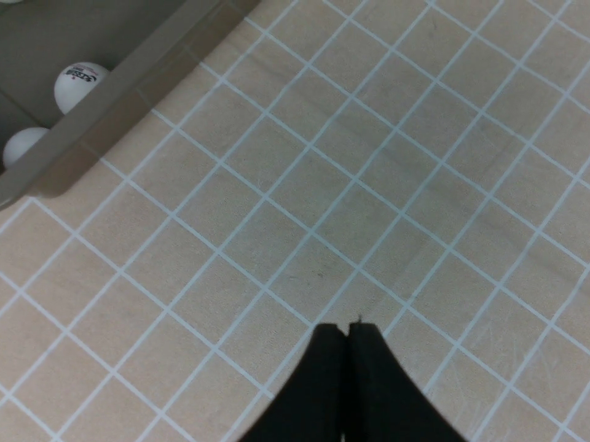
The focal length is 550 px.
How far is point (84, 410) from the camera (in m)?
0.33
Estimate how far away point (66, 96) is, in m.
0.33
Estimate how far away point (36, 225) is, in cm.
35.0
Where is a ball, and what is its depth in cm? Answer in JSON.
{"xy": [83, 74], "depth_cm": 33.0}
